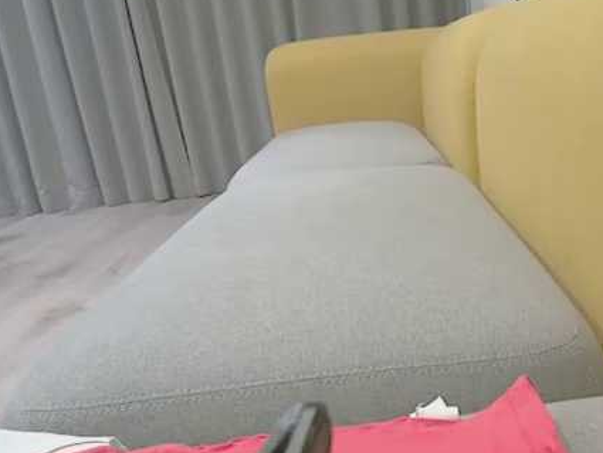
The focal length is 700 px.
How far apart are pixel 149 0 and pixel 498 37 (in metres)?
2.69

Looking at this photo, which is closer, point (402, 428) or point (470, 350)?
point (402, 428)

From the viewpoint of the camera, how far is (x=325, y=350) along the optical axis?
24.42 inches

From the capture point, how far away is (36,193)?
3892mm

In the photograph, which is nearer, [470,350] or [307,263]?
[470,350]

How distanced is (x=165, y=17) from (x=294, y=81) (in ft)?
3.14

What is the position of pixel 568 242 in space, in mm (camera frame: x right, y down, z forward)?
(307, 12, 786)

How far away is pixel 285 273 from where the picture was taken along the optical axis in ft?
2.58

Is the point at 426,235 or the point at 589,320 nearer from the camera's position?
the point at 589,320

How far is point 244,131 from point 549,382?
3.26m

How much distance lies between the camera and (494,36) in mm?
1371

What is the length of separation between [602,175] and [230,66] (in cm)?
317.0

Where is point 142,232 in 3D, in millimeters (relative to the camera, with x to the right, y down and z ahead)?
(-623, 39, 3088)

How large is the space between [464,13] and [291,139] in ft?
5.06

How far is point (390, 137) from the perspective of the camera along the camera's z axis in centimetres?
225.3

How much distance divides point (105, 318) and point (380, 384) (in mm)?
320

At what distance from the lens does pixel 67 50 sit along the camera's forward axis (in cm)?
373.5

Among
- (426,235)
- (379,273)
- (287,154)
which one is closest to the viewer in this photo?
(379,273)

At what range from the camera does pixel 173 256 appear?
3.228 ft

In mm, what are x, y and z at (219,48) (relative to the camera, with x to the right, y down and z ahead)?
(-358, -815, 3691)

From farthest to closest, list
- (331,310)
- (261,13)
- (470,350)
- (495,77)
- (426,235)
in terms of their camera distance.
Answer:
(261,13) > (495,77) > (426,235) > (331,310) > (470,350)

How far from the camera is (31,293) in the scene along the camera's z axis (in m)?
2.35

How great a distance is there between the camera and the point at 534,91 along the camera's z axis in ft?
3.19
